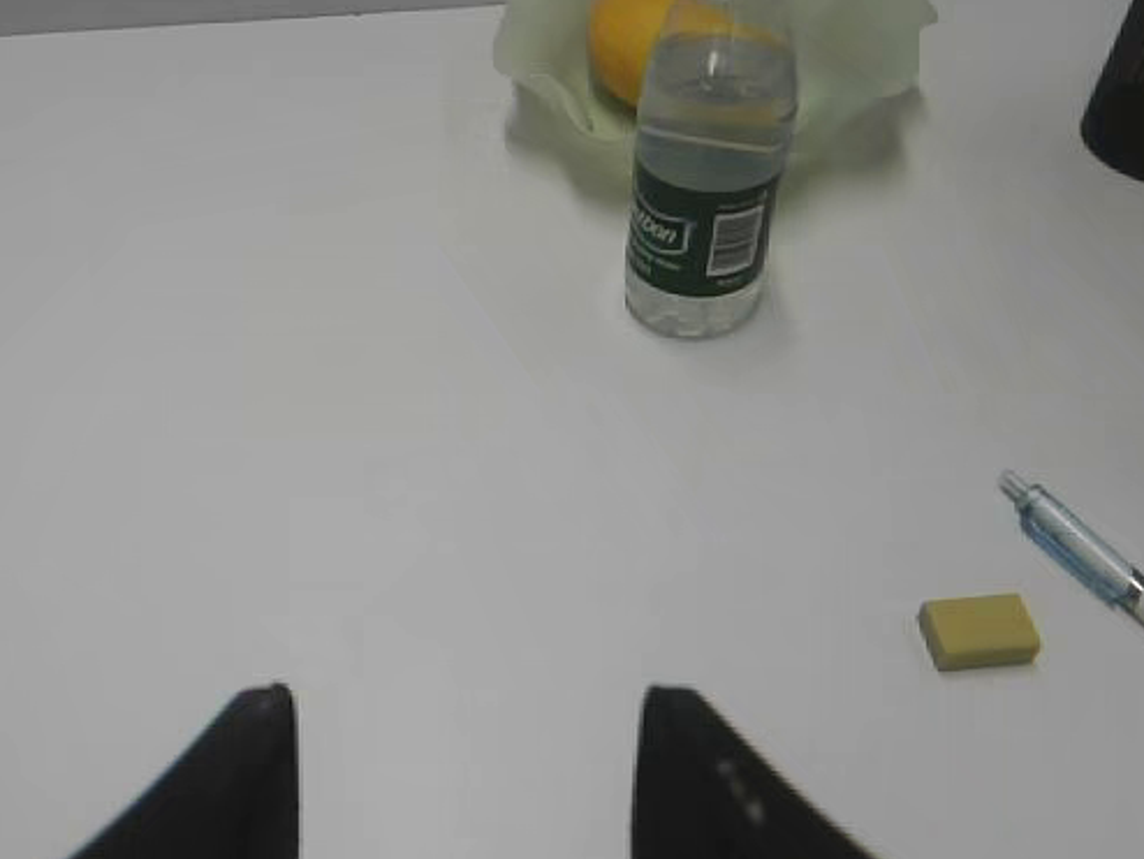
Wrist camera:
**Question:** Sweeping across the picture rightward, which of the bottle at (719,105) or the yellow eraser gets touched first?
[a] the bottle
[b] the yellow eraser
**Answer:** [a]

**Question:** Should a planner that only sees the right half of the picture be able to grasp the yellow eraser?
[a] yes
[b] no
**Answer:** [a]

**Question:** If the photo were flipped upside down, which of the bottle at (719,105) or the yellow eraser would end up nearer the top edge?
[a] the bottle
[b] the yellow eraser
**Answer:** [b]

